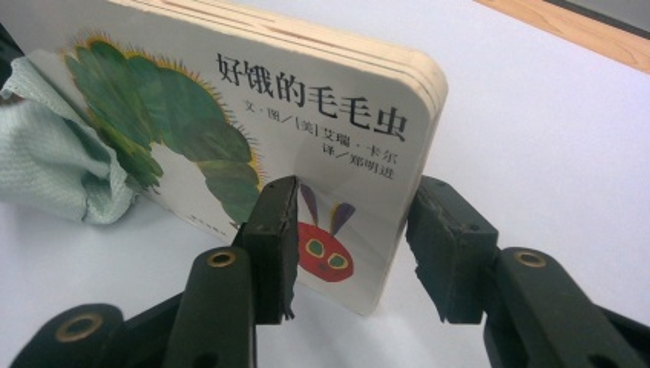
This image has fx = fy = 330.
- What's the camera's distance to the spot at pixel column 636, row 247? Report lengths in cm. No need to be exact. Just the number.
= 17
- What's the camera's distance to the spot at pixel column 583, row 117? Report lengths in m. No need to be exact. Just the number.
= 0.23
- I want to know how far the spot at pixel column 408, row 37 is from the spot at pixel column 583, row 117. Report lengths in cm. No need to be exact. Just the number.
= 15
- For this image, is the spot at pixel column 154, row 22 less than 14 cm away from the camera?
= yep
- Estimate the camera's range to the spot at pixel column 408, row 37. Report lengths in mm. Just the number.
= 303
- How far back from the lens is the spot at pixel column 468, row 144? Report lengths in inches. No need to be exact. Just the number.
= 9
